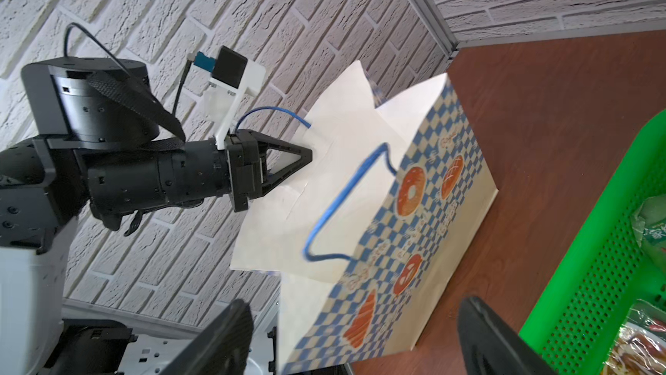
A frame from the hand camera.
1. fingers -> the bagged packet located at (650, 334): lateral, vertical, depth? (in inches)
I'd say 10.8 inches to the right, 6.0 inches down and 3.6 inches forward.
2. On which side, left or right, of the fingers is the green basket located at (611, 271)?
Right, I think.
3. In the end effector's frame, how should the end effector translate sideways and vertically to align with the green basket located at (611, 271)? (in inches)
The sideways and vertical offset from the gripper's axis to the green basket located at (611, 271) is 9.9 inches to the right and 4.5 inches down.
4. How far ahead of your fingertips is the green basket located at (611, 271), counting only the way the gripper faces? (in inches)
Around 4.9 inches to go.
